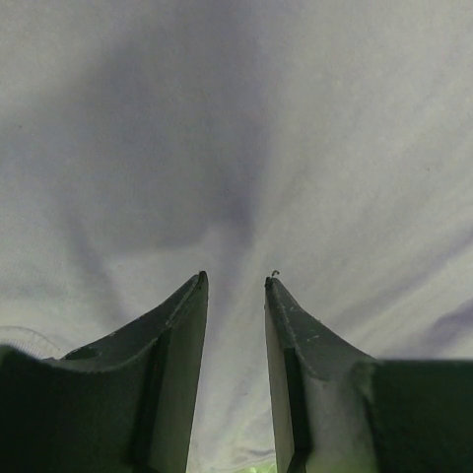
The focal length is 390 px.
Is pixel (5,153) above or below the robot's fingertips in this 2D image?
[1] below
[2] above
2
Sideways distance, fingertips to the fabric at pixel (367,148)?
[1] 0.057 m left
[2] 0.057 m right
2
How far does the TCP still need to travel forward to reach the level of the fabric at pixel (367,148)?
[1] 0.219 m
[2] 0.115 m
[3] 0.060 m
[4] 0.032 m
3
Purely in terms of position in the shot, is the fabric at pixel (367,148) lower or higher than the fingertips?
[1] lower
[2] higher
2
